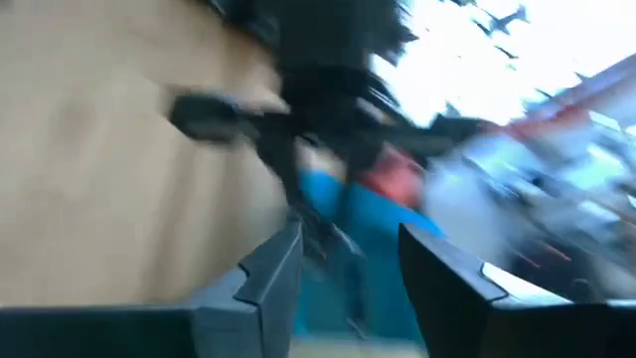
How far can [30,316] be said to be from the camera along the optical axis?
3.4 cm

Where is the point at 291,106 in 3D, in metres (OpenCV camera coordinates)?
(-0.020, -0.043, 0.192)

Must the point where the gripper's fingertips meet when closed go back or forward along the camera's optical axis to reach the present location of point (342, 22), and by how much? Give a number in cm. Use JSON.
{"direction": "forward", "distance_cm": 3.8}

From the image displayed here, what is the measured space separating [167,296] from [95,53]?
0.28 metres

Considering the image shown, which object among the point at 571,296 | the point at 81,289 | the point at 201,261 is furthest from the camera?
the point at 571,296

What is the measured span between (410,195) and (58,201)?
49.0cm

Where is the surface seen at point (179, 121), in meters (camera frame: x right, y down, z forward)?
(-0.083, -0.033, 0.183)

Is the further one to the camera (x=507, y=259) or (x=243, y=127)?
(x=507, y=259)

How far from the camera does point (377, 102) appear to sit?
0.625ft

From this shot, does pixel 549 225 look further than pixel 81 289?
Yes

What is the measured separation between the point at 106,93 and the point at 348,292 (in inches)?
14.50

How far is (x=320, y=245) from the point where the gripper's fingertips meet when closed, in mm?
81

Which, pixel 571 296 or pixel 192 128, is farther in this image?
pixel 571 296

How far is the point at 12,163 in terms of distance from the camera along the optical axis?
266 mm

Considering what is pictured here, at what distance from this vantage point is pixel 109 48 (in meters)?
0.36

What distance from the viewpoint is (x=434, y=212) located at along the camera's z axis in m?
2.36

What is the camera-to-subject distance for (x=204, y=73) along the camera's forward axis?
1.433ft

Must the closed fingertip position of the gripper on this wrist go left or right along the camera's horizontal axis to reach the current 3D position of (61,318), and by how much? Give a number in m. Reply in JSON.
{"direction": "left", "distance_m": 0.039}

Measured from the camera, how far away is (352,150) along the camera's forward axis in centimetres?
19.5

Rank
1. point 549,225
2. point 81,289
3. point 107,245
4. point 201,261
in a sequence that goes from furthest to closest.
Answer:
point 549,225 > point 201,261 > point 107,245 > point 81,289

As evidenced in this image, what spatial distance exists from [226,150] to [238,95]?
0.10m

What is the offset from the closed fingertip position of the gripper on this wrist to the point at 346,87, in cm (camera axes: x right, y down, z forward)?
(0.2, -7.1, 7.5)

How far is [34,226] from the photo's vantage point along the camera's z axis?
258 millimetres

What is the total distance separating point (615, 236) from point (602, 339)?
334.3cm

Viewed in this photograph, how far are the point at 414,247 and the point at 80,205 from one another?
1.020ft

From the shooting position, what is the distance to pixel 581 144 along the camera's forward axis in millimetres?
3063

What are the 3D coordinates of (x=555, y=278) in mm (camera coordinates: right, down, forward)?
(1682, 727, 2331)
